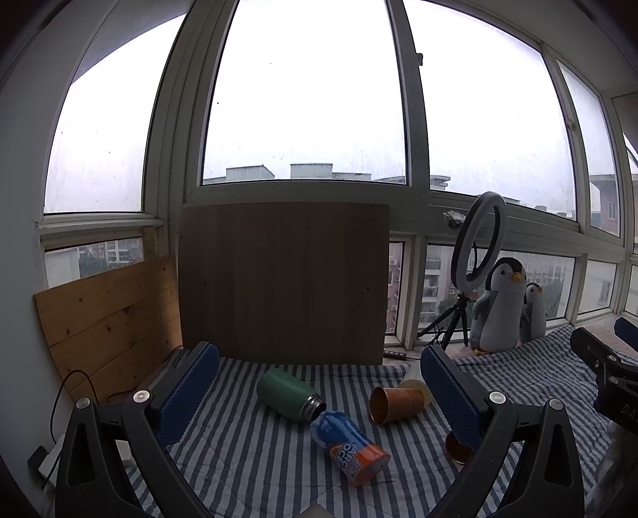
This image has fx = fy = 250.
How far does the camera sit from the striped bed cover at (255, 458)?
28.6cm.
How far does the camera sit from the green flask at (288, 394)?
38.5cm.
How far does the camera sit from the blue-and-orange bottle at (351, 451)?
26.1cm.
